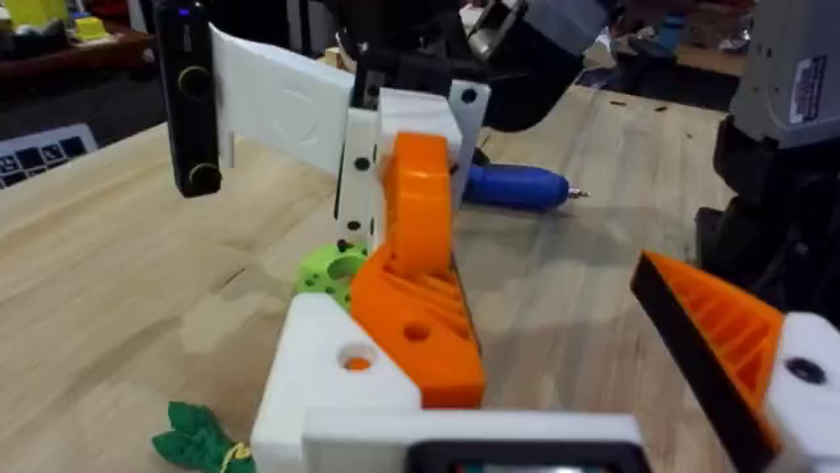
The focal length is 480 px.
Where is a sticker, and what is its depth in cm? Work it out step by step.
Position in the image: (806, 96)
Opposite edges: (802, 122), (812, 57)
Size in pixels = √((812 - 802)² + (122 - 57)²) = 66 px
True size ≈ 4.2 cm
Depth = focal length × true size / size in pixels = 480 × 4.2 / 66 = 30.5 cm
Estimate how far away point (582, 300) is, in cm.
42.5
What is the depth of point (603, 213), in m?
0.542
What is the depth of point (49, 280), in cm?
41.2
